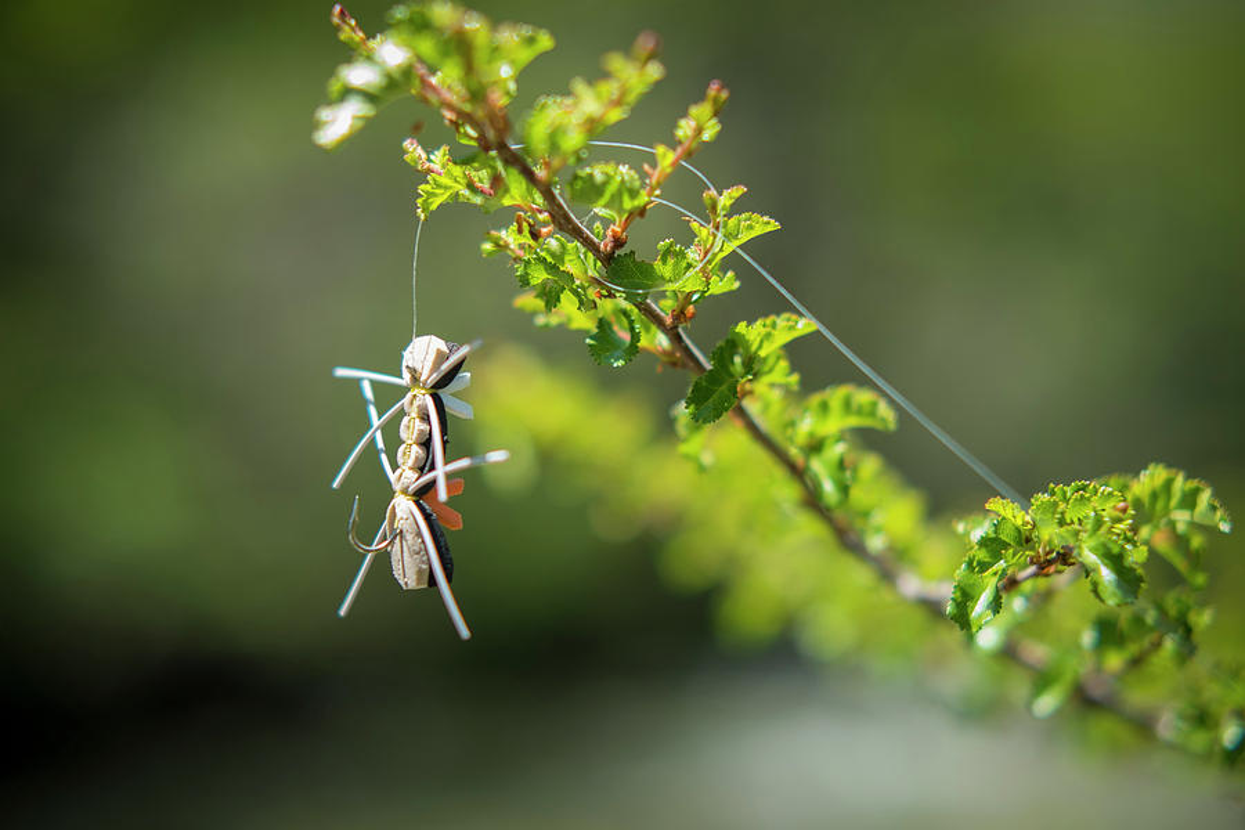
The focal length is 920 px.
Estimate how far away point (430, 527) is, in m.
0.086
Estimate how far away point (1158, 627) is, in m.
0.103
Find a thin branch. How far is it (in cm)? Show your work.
Location: (754, 426)
Opposite edges: (417, 72), (1169, 742)
Apparent size = √((1169 - 417)² + (742 - 72)²) = 1007 px
Actual size ≈ 11.5 cm
Distance from the camera = focal length · actual size / apparent size = 920 · 11.5 / 1007 = 10.5 cm
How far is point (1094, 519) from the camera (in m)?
0.082
